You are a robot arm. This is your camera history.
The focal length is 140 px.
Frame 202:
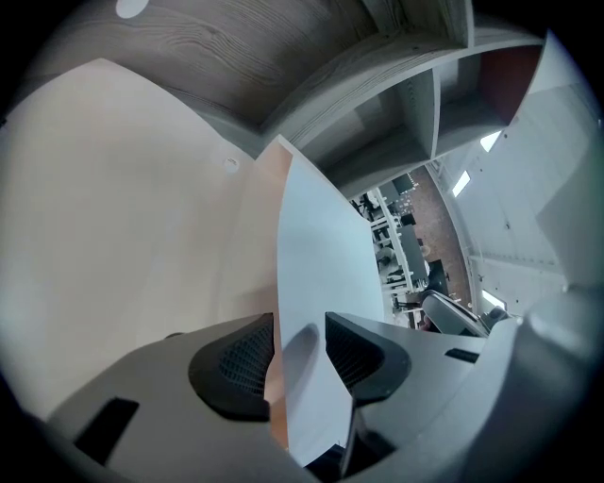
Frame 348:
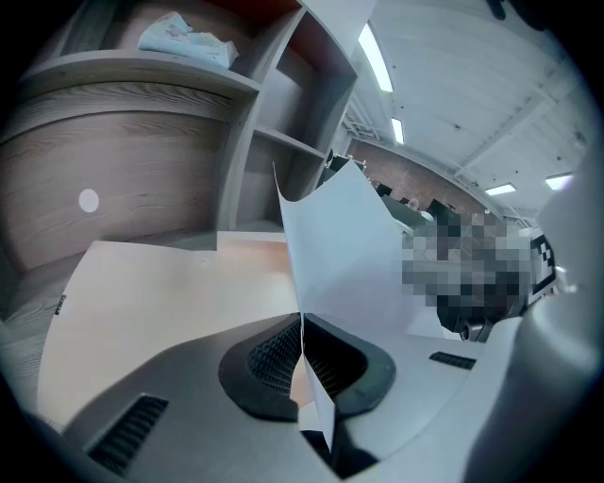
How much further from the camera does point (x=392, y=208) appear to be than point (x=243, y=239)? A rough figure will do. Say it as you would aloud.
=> one hundred fifty-seven centimetres
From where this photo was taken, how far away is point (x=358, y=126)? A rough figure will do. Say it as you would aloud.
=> three hundred forty-five centimetres
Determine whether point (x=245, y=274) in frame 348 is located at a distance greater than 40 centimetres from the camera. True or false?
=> false
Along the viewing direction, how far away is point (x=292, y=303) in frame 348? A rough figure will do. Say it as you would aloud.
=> twenty-eight centimetres
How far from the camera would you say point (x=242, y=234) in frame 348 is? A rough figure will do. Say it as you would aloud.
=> thirty-one centimetres
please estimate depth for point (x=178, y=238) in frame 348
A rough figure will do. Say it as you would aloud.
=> twenty-nine centimetres
